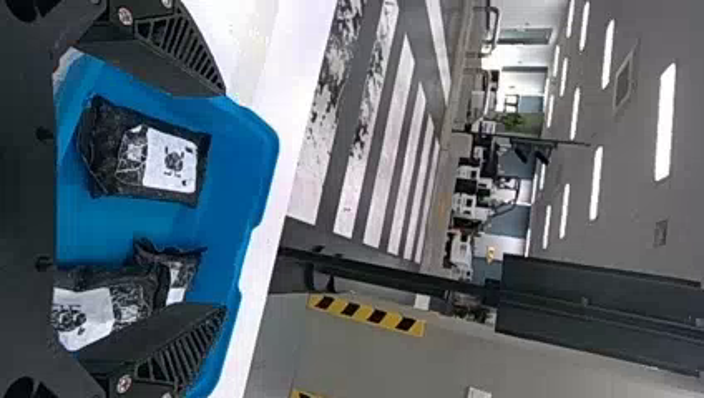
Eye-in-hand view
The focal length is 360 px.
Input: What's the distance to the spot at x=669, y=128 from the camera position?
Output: About 370.7 centimeters from the camera.
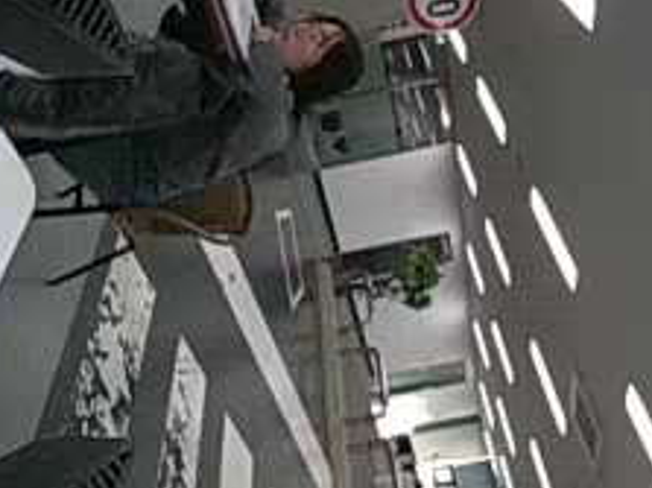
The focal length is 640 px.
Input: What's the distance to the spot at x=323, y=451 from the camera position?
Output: About 684.9 centimeters from the camera.
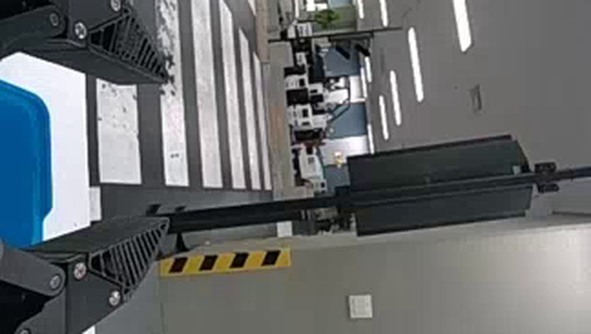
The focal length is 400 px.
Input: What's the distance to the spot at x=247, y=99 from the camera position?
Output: About 532.4 centimeters from the camera.
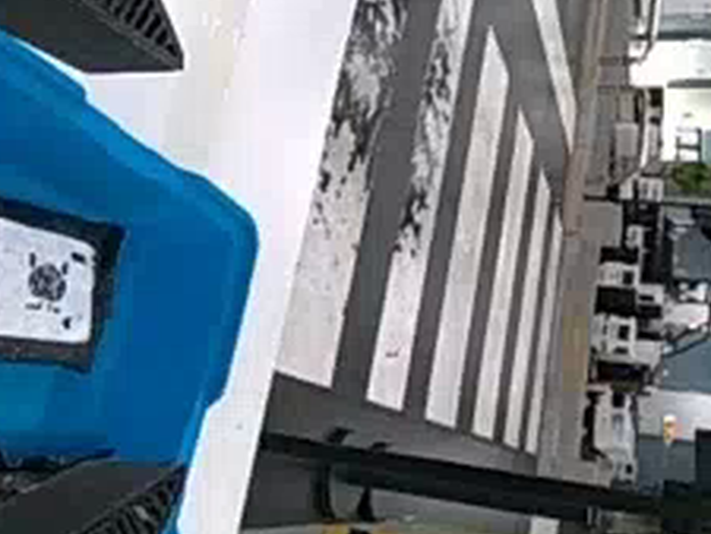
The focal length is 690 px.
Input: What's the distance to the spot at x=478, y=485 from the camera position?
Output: About 155.1 centimeters from the camera.
